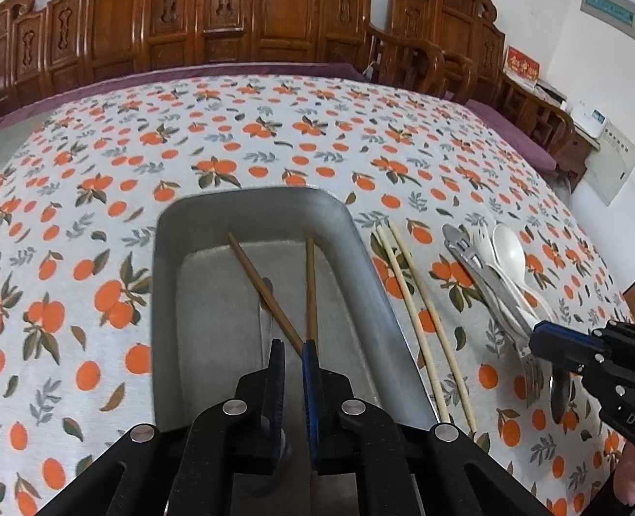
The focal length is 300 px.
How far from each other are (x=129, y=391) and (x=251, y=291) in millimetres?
108

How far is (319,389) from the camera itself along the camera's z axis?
8.9 cm

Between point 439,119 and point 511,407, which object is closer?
point 511,407

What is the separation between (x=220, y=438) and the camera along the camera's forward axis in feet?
0.20

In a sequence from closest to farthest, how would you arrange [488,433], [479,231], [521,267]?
[488,433] → [521,267] → [479,231]

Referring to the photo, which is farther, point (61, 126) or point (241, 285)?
point (61, 126)

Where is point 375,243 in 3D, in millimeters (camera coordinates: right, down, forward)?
(51, -13, 260)

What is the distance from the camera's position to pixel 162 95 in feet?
1.41

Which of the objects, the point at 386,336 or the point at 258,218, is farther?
the point at 258,218

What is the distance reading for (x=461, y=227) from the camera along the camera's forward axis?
0.30 m

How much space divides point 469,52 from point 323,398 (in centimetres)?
168.8

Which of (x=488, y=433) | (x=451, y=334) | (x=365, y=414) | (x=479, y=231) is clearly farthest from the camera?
(x=479, y=231)

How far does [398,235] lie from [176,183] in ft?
0.72

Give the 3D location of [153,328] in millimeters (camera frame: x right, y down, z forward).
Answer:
(-80, 34, 128)

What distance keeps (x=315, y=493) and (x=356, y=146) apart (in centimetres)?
37.1

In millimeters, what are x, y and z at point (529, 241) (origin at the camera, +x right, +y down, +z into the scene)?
(278, -25, 320)

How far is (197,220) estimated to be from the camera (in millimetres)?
197

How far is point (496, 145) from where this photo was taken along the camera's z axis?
527 mm

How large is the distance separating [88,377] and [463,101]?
1.02m

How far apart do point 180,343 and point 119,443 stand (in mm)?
122

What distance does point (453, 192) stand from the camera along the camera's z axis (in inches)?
13.66

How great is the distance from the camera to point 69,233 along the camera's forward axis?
8.22 inches

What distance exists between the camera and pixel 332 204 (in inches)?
8.11
